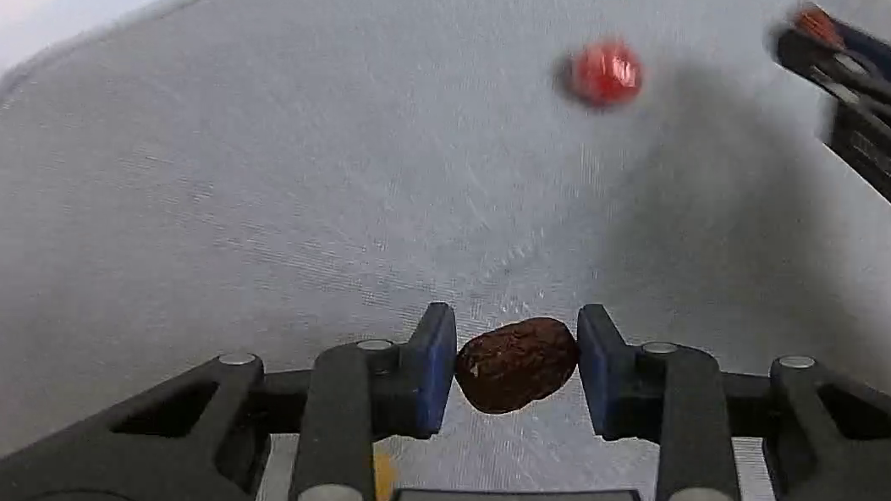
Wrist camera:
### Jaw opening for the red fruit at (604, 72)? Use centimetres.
approximately 3.2 cm

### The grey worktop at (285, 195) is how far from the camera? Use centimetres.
approximately 23.5 cm

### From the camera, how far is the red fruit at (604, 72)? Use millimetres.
approximately 273 mm

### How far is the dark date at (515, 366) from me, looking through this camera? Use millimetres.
approximately 130 mm

